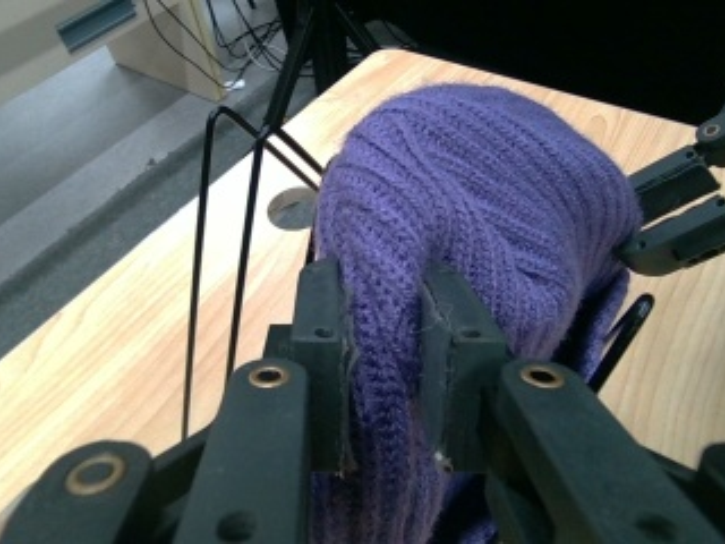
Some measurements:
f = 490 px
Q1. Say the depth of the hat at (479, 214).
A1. The camera is 11.8cm from the hat at (479, 214).

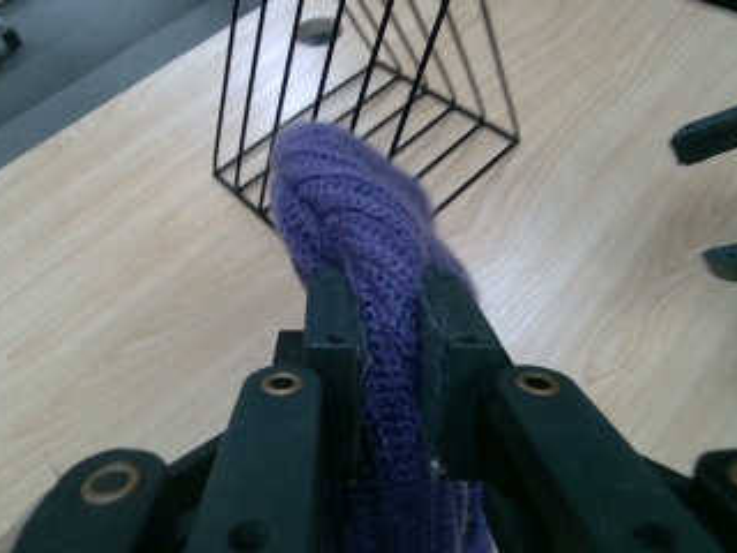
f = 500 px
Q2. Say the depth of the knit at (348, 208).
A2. The camera is 11.3cm from the knit at (348, 208).

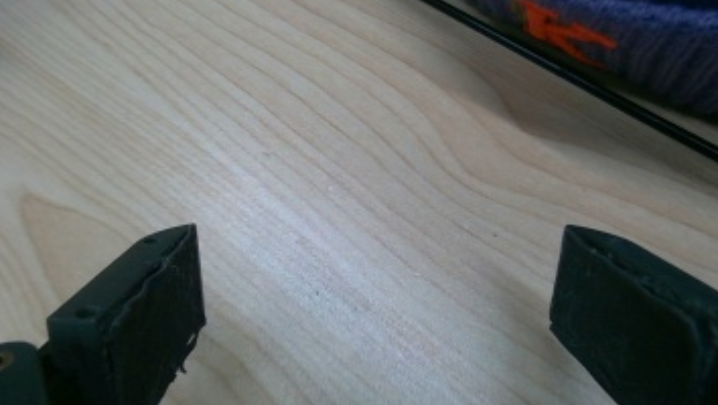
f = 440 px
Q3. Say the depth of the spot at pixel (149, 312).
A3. The camera is 6.8cm from the spot at pixel (149, 312).

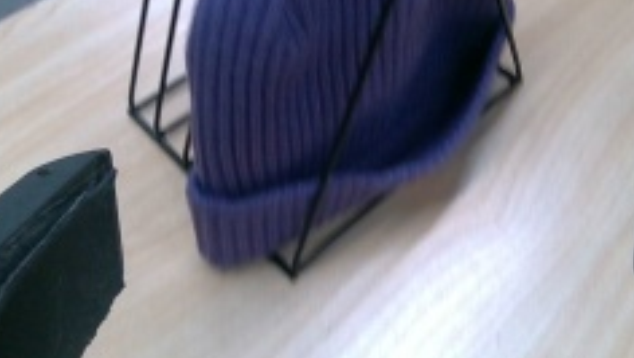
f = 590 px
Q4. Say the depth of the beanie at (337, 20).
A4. The camera is 22.3cm from the beanie at (337, 20).

